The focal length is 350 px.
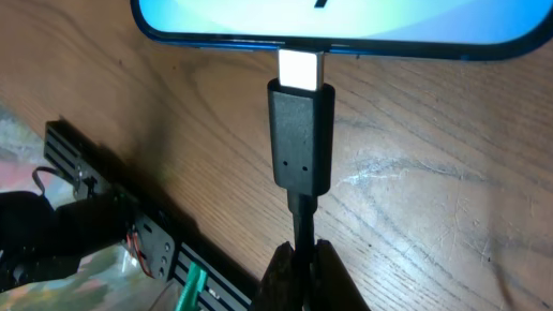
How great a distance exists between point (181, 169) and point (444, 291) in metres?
0.285

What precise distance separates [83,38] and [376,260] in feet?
1.473

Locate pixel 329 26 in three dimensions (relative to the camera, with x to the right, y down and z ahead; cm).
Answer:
(1.0, -2.5, 6.5)

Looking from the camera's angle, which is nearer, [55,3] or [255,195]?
[255,195]

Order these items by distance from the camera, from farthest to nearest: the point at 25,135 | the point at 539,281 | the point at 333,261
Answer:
the point at 25,135, the point at 539,281, the point at 333,261

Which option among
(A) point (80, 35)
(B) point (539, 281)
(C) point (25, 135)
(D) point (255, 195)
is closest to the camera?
(B) point (539, 281)

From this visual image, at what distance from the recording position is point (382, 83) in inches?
9.90

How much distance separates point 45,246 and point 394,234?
0.329 meters

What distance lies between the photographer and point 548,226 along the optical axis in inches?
8.20

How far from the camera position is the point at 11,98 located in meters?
0.623

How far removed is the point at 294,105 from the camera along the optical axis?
79 millimetres

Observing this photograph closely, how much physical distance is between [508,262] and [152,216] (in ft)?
1.162

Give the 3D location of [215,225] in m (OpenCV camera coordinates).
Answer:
(-0.065, 0.076, 0.385)

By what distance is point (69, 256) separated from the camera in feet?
1.203

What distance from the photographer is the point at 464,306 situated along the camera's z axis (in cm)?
24.8

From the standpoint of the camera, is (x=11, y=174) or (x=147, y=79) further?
(x=11, y=174)

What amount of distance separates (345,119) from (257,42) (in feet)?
0.689

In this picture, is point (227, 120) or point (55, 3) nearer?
point (227, 120)

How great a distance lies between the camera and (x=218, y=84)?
13.47 inches

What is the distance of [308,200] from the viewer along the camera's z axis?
0.090 m

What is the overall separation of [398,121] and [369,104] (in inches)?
1.01

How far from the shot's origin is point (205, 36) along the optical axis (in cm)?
7.8

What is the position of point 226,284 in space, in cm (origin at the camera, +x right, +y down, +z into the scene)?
(-5.2, 13.5, 37.2)
